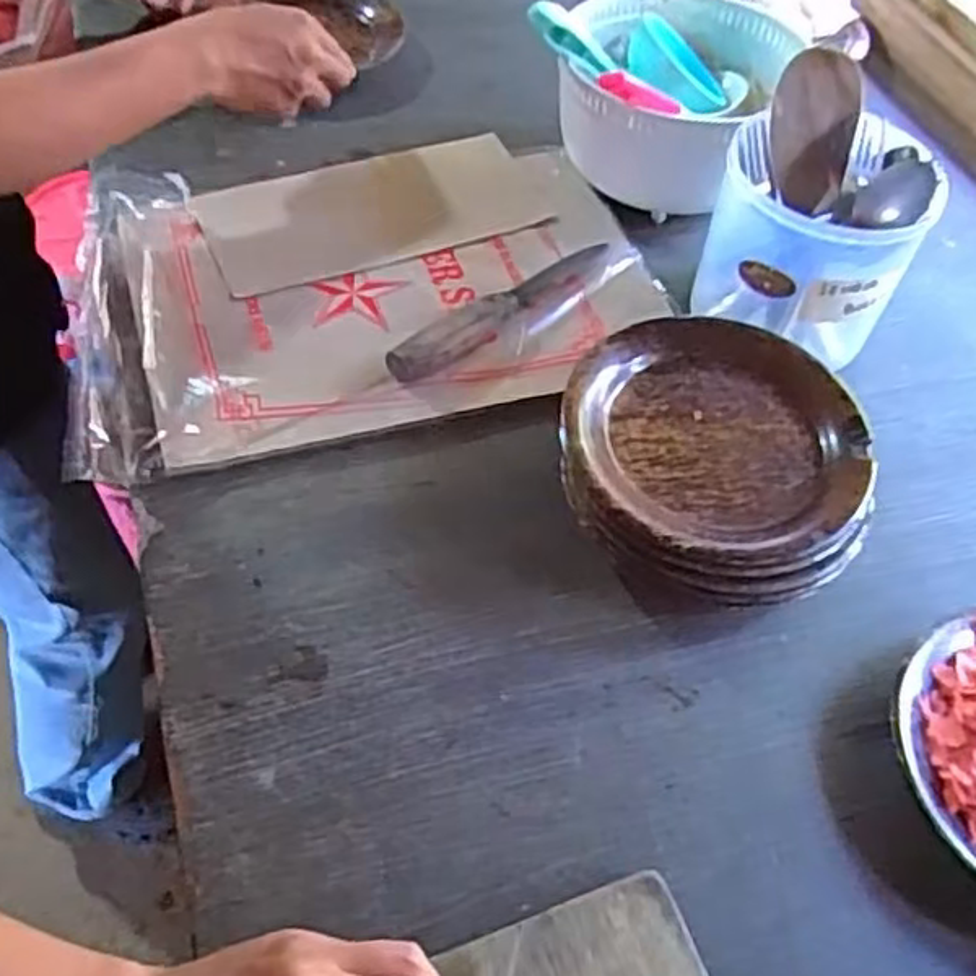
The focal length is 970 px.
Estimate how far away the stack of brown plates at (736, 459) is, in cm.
61.3
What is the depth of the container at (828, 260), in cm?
68.5
